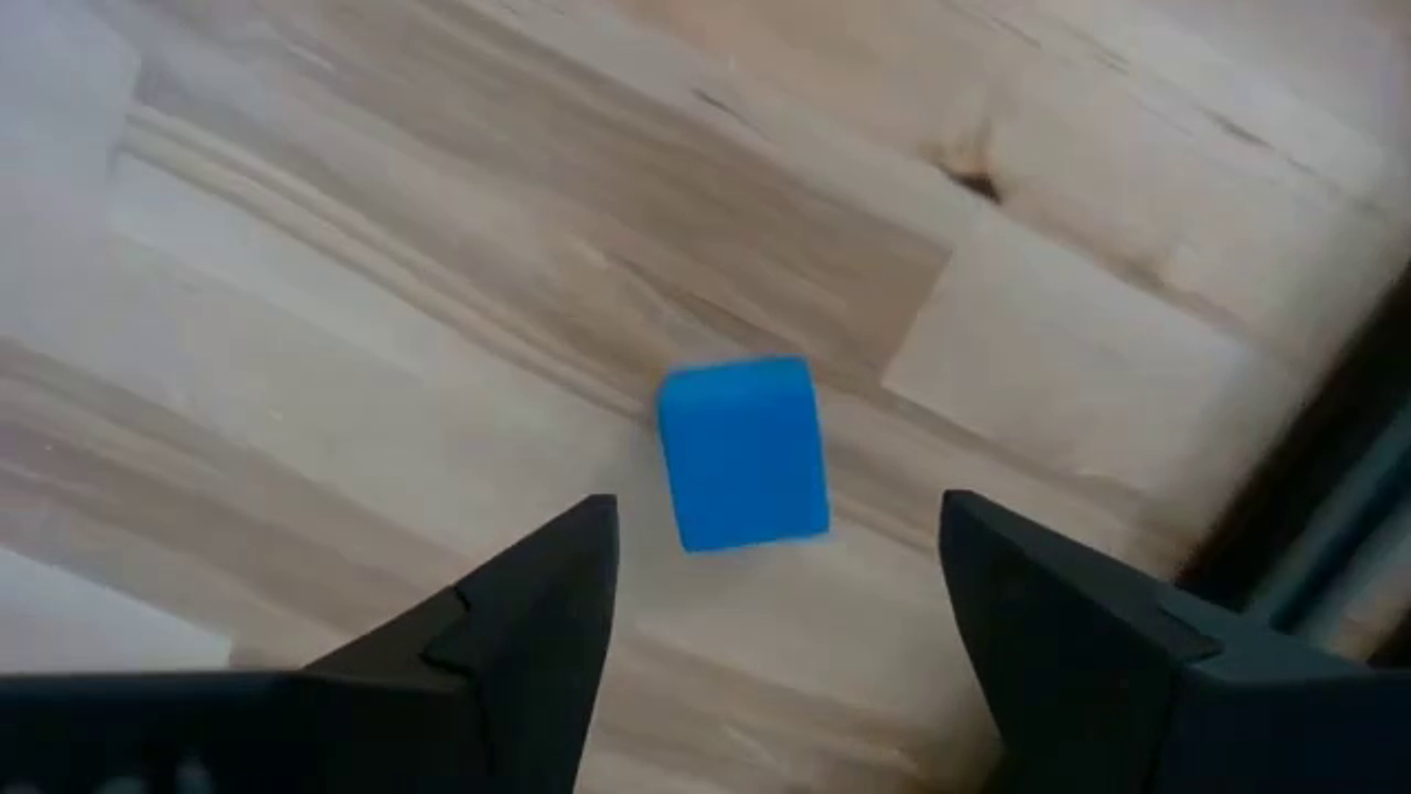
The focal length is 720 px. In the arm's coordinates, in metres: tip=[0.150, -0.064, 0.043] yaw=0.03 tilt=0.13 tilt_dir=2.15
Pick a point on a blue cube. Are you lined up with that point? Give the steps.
Blue cube: pixel (741, 451)
Going straight down, the gripper lands at: (784, 461)
Gap right in the picture: about -0.008 m
Gap up in the picture: about 0.001 m
Picture right, in the arm's axes = (cos(yaw), sin(yaw)) = (cos(0.03), sin(0.03)) = (1.000, 0.030)
Picture up, in the arm's axes = (-sin(yaw), cos(yaw)) = (-0.030, 1.000)
Move = gap right * picture right + gap up * picture up = -0.008 * (1.000, 0.030) + 0.001 * (-0.030, 1.000) = (-0.008, 0.001) m
Target = tip + move = (0.150, -0.064) + (-0.008, 0.001) = (0.142, -0.063) m
Length of the move = sqrt((-0.008)^2 + 0.001^2) = 0.008 m
Lined up (within 0.02 m)? 0.008 < 0.02, so yes
